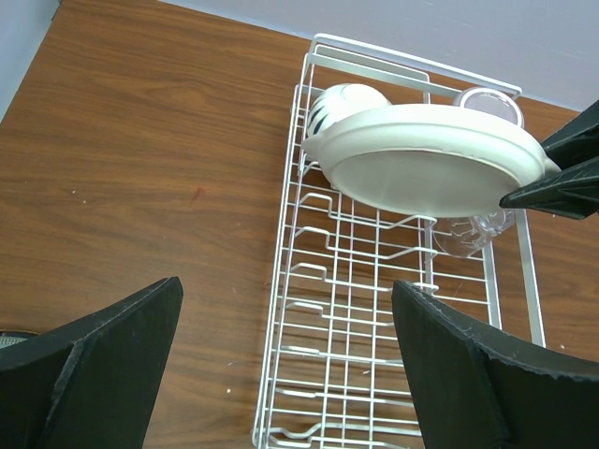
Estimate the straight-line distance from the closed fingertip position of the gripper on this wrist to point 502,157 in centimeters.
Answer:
19.2

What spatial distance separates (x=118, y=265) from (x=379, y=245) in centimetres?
30.3

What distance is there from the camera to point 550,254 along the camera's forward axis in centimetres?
52.1

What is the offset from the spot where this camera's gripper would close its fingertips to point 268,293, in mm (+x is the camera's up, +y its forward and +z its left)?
(-50, 267, 34)

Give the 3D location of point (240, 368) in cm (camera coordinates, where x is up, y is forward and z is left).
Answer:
(-14.8, 38.2, 6.9)

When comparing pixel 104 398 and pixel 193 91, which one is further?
pixel 193 91

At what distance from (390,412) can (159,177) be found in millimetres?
376

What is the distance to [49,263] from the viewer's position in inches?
14.83

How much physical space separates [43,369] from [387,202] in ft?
1.066

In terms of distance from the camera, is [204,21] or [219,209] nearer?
[219,209]

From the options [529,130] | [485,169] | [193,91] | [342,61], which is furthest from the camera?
[529,130]

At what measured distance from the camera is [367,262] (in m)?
0.447

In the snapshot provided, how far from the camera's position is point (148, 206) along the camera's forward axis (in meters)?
0.420

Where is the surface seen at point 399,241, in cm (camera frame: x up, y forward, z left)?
(-1.8, 46.8, -12.0)

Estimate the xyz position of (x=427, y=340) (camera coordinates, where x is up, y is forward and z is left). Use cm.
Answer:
(-3.3, 10.7, -3.6)

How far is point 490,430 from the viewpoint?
0.072m

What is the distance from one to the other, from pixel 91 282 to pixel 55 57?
11.91 inches

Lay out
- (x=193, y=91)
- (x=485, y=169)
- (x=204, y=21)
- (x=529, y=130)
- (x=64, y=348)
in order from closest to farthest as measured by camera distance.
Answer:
(x=64, y=348)
(x=485, y=169)
(x=193, y=91)
(x=204, y=21)
(x=529, y=130)

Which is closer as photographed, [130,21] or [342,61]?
[342,61]

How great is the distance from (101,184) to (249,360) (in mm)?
261

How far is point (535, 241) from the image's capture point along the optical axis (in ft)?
1.717

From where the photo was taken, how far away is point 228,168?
459mm

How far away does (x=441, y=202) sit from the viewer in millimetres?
346

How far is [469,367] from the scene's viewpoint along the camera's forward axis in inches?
3.17

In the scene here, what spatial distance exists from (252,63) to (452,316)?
513 millimetres

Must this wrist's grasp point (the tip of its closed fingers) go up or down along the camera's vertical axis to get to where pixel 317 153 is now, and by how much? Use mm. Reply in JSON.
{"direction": "up", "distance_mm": 86}

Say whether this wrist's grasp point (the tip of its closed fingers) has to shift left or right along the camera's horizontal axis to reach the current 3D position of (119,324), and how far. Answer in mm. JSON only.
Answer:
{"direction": "left", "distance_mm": 42}
